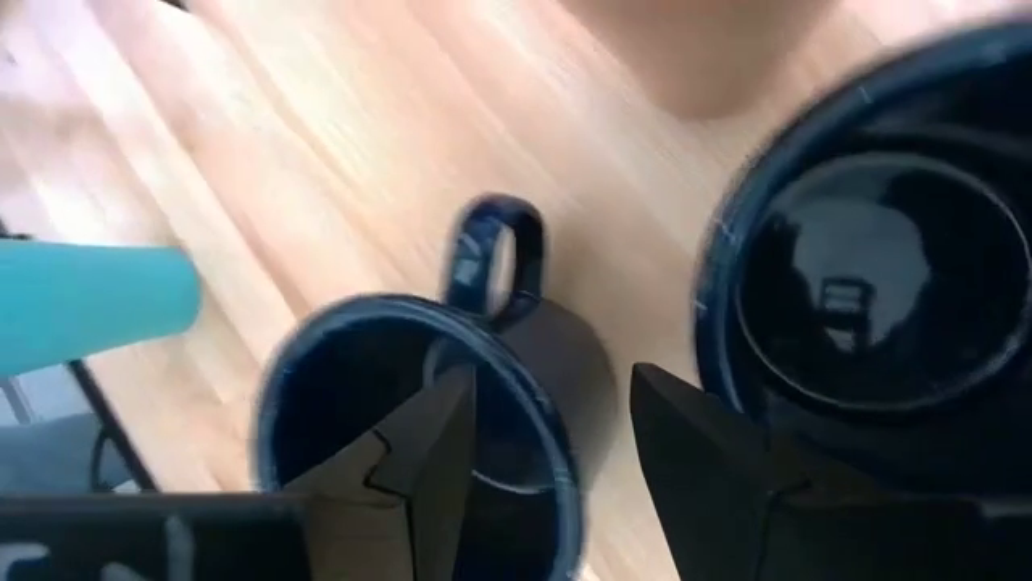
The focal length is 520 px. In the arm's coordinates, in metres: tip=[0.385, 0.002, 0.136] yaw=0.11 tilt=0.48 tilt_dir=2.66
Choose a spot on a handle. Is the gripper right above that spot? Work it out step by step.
Handle: pixel (492, 260)
Spot straight below the gripper: (644, 320)
Offset right in the picture: about -0.034 m
Offset up in the picture: about 0.024 m
Picture right, in the arm's axes = (cos(yaw), sin(yaw)) = (cos(0.11), sin(0.11)) = (0.994, 0.110)
Picture up, in the arm's axes = (-sin(yaw), cos(yaw)) = (-0.110, 0.994)
Move = offset right * picture right + offset up * picture up = -0.034 * (0.994, 0.110) + 0.024 * (-0.110, 0.994) = (-0.036, 0.020) m
Goal = tip + move = (0.385, 0.002) + (-0.036, 0.020) = (0.349, 0.022) m
Distance to move = sqrt((-0.036)^2 + 0.020^2) = 0.041 m
Lined up (within 0.02 m)? 0.041 >= 0.02, so no
